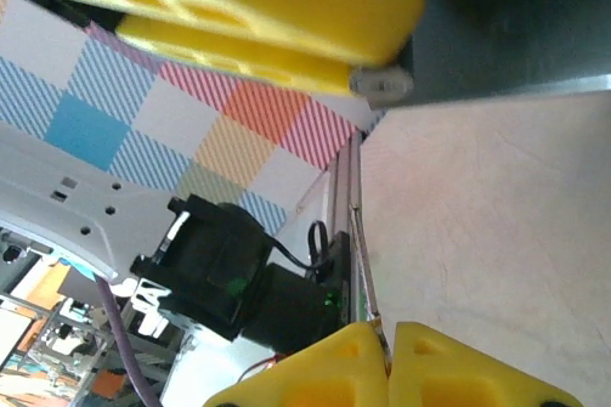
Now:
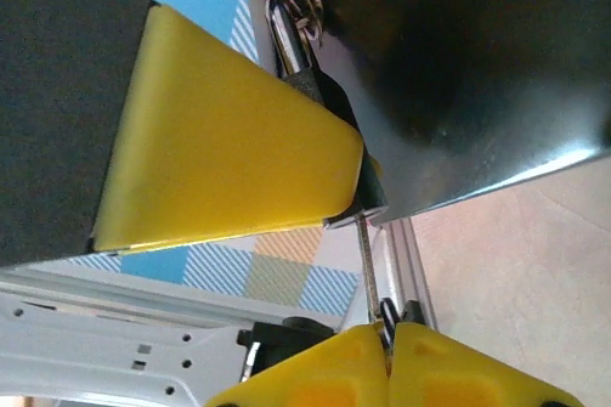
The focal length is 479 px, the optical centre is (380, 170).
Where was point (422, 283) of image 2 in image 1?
[357, 215]
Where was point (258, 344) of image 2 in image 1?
[187, 214]
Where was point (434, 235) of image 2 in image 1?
[381, 174]
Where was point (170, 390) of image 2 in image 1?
[86, 231]
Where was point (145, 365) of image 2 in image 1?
[65, 198]
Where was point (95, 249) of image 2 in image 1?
moved
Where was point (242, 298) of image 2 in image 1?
hidden
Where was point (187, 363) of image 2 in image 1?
[111, 211]
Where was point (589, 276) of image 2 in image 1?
[530, 208]
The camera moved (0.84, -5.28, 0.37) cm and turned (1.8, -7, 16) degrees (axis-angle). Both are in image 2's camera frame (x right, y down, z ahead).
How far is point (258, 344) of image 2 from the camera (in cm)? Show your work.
Same point in image 1: (187, 214)
Lens distortion: small
Corrected for the turn = (187, 214) rotated by (-1.8, 7, -16) degrees = (271, 269)
Parallax in y = 269 − 344 = -75 px
Pixels from centre = 269 − 170 = 99 px
Depth = (focal length × move down − pixels from centre × move ahead) / parallax = (479 × (-5.28) − 99 × 0.37) / (-75) = (-2529.12 − 36.63) / (-75) = -2565.75 / (-75) = 34.2 cm
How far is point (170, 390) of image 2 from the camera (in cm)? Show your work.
Same point in image 1: (86, 231)
Lens distortion: small
Corrected for the turn = (86, 231) rotated by (-1.8, 7, -16) degrees = (187, 309)
Parallax in y = 309 − 390 = -81 px
Pixels from centre = 309 − 170 = 139 px
Depth = (focal length × move down − pixels from centre × move ahead) / parallax = (479 × (-5.28) − 139 × 0.37) / (-81) = (-2529.12 − 51.43) / (-81) = -2580.55 / (-81) = 31.9 cm
